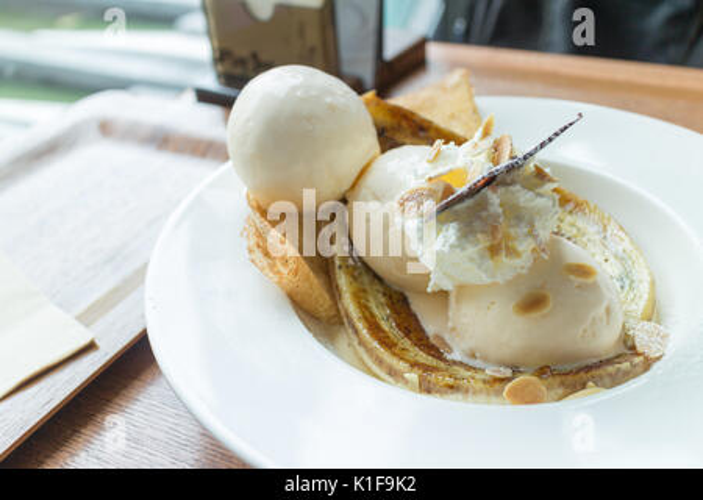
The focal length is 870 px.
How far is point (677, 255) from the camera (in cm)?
34.0
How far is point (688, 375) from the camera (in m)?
0.276
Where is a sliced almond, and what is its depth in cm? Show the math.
Position in the image: (525, 391)
Edges: (503, 391), (545, 389)
Span in the image = √((545 − 503)² + (391 − 389)²) = 42 px
True span ≈ 1.4 cm
Depth = focal length × true span ÷ span in the image = 870 × 1.4 ÷ 42 = 29.0 cm
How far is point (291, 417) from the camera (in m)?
0.274
